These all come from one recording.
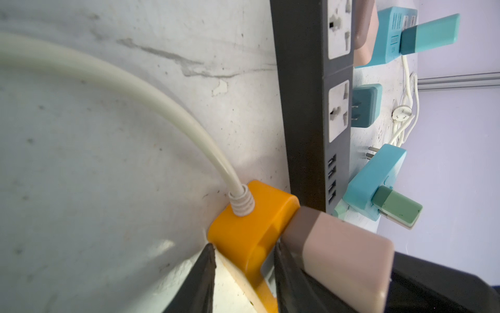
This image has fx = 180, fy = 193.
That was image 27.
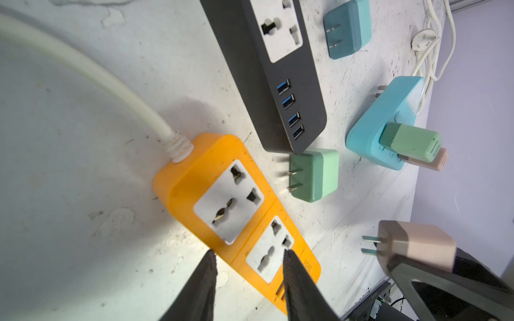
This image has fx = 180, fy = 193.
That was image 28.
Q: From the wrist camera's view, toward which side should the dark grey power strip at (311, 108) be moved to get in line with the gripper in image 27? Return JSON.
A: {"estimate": "left"}
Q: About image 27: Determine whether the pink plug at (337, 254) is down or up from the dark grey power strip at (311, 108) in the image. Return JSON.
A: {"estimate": "down"}
